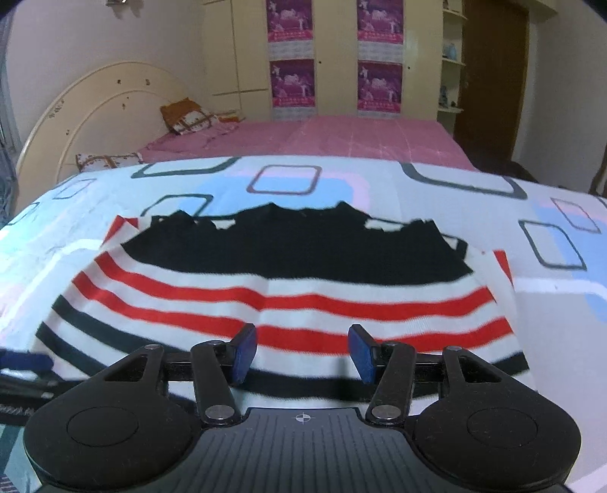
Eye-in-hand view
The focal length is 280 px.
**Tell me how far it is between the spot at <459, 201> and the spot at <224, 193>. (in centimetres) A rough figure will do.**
36 centimetres

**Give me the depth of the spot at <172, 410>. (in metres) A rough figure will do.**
0.05 metres

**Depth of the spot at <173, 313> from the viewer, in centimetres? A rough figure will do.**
22 centimetres

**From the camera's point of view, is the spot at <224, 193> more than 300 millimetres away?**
yep

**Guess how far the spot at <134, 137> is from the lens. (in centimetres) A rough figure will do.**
135 centimetres

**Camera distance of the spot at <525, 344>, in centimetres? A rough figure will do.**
19 centimetres

